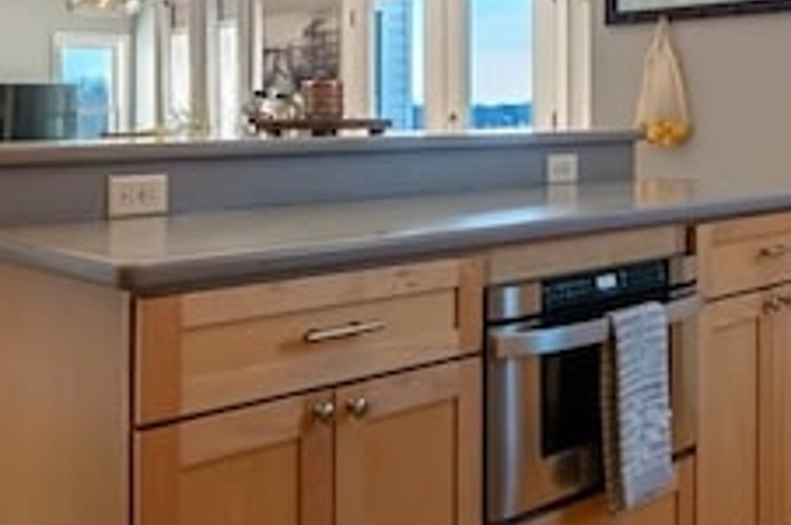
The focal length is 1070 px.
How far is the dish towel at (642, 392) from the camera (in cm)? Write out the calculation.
Opposite edges: (635, 304), (638, 508)
Real size ~ 37.1 cm
Apparent size = sqrt((638 - 635)**2 + (508 - 304)**2) = 204 px
Depth = focal length * real size / apparent size = 1070 * 37.1 / 204 = 194.6 cm
